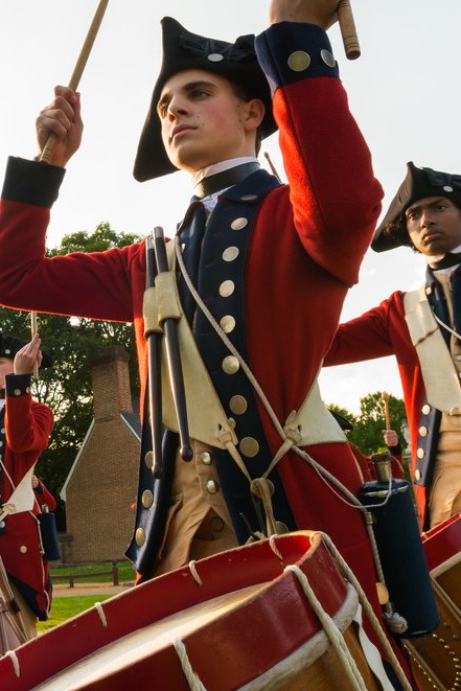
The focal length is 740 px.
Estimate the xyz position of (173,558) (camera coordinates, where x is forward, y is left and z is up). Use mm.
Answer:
(1984, 143, -539)

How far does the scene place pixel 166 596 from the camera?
1.62m

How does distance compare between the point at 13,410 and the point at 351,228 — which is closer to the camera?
the point at 351,228

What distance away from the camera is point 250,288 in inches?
79.8

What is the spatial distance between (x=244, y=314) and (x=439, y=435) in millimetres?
2202

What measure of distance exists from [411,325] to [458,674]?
187cm

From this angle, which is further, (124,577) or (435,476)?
(124,577)

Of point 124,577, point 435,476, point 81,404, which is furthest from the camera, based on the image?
point 81,404

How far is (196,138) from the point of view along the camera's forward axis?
2325 mm

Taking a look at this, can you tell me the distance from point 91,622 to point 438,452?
2.64 metres

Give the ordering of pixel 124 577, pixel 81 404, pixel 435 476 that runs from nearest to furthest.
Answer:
1. pixel 435 476
2. pixel 124 577
3. pixel 81 404

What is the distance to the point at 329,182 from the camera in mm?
1693

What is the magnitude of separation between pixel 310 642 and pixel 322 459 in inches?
28.8

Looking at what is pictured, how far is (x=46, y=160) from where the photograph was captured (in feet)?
7.71

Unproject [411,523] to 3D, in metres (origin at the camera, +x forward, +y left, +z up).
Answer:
(1.89, -0.45, -0.44)

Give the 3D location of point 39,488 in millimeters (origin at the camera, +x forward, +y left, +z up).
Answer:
(7992, 1952, -1445)

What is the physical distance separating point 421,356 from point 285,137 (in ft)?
8.17

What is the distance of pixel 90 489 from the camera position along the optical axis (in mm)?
32364

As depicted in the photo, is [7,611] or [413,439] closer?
[413,439]

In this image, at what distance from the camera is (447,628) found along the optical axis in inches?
110

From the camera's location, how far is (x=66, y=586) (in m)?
22.8

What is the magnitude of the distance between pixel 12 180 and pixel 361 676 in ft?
5.72

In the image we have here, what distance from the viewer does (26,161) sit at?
2332 mm
